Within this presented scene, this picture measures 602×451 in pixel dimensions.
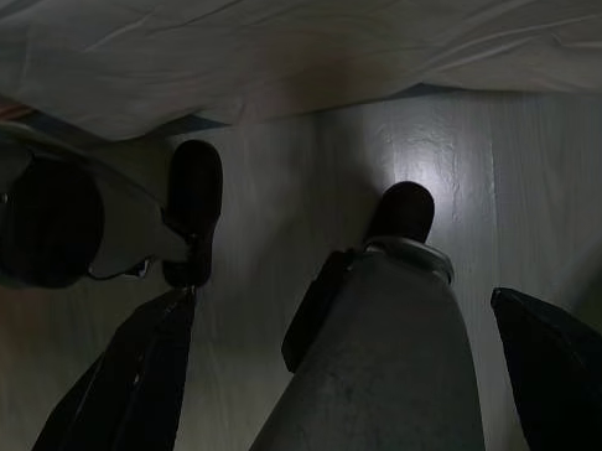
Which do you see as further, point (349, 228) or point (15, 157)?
point (349, 228)

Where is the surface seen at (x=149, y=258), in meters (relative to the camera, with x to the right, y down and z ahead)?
(-0.136, 0.029, 0.442)

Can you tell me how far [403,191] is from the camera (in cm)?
57.1

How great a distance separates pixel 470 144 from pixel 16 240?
1.609 ft

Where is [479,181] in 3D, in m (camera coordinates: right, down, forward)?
(0.212, -0.052, 0.589)

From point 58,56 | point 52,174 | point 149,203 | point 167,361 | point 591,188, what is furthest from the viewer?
point 591,188

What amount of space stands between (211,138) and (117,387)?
576 mm

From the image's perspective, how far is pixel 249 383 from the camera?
0.656 m

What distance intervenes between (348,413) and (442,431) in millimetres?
26

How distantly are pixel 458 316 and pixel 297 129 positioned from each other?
1.435ft

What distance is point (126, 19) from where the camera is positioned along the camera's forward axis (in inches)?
8.52

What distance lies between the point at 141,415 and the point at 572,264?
608mm

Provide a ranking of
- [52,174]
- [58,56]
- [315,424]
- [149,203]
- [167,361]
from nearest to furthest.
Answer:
[167,361] < [315,424] < [58,56] < [52,174] < [149,203]

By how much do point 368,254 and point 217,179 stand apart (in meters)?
0.348

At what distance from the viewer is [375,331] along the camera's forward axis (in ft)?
0.546

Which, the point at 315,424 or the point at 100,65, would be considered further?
the point at 100,65

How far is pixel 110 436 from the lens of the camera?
0.068 meters

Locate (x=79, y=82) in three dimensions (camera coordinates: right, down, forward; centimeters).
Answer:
(-11.9, -7.7, 26.6)

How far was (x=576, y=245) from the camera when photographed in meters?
0.575

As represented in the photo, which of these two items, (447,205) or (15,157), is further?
(447,205)

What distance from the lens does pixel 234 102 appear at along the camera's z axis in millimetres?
355

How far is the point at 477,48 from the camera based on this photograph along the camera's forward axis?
1.034ft

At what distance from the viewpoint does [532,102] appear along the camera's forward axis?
0.579 metres
